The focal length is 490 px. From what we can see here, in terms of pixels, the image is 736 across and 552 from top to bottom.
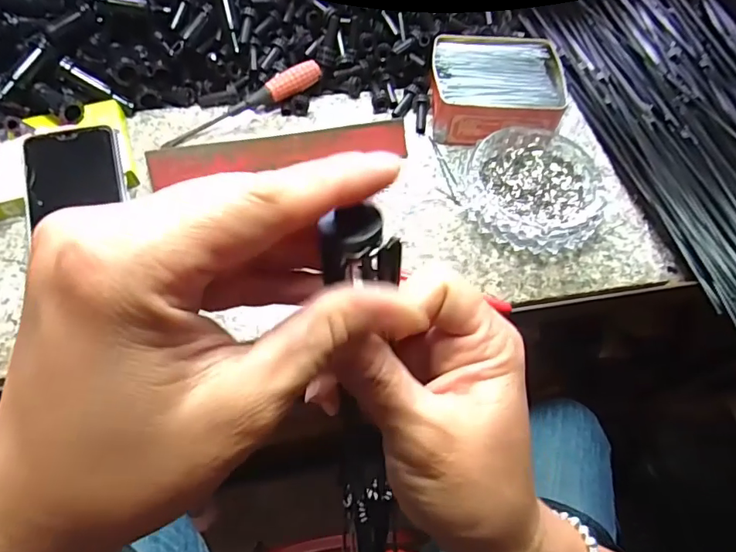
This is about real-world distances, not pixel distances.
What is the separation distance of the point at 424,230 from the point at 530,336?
2.680ft

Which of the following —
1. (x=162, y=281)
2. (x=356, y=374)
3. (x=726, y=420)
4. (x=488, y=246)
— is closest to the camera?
(x=162, y=281)

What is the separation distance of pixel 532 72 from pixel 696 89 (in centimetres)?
18.3

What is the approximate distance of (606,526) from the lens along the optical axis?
463 mm

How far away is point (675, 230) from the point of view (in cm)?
45.1

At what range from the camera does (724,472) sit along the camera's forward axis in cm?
104.0

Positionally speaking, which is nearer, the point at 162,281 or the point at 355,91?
the point at 162,281

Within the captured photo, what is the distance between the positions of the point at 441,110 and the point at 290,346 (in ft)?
1.256

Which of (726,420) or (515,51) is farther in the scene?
(726,420)

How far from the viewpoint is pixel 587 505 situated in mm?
457

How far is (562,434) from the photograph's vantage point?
1.608ft

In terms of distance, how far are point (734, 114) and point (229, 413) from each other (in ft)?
1.927

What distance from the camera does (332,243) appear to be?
5.60 inches

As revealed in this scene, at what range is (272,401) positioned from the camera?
12.3 cm

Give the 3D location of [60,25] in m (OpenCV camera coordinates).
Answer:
(-0.283, -0.231, 0.456)

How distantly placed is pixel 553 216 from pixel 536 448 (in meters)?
0.226

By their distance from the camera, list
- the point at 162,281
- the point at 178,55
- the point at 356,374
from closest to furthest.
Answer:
1. the point at 162,281
2. the point at 356,374
3. the point at 178,55

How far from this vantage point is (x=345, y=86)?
1.665 feet

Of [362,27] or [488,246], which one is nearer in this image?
[488,246]

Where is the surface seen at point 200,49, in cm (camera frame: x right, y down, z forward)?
(-16.9, -22.8, 49.9)

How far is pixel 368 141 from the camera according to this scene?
1.505 ft

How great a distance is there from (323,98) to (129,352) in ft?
1.485

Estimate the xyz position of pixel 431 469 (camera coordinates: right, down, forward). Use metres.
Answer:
(0.021, 0.064, 0.164)
